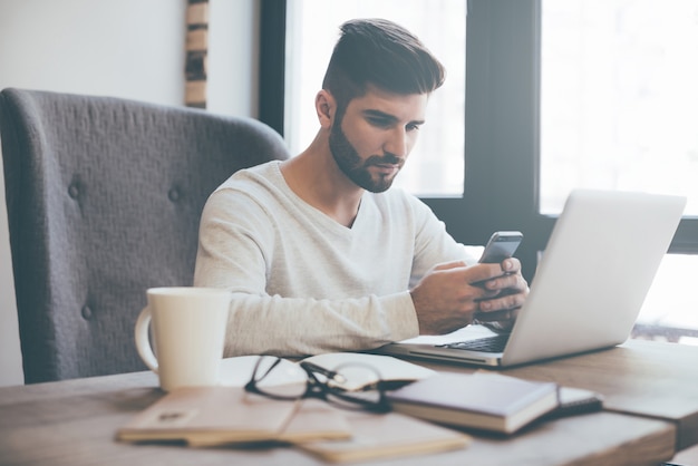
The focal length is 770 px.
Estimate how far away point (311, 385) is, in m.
0.84
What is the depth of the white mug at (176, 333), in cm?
82.5
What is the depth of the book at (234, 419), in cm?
66.0
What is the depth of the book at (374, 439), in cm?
62.7
